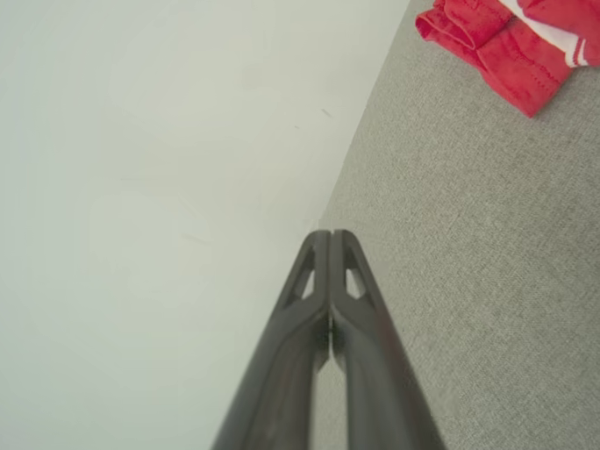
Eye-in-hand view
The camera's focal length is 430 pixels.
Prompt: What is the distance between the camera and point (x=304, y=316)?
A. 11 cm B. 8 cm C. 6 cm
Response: B

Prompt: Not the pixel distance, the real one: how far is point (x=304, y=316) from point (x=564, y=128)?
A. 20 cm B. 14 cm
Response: B

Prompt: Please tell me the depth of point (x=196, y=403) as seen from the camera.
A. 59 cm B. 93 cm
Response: B

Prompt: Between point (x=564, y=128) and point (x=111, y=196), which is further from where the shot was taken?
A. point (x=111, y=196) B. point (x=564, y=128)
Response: A

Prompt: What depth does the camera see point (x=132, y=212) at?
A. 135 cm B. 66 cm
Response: B

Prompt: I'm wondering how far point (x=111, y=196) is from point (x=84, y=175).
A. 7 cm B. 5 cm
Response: B

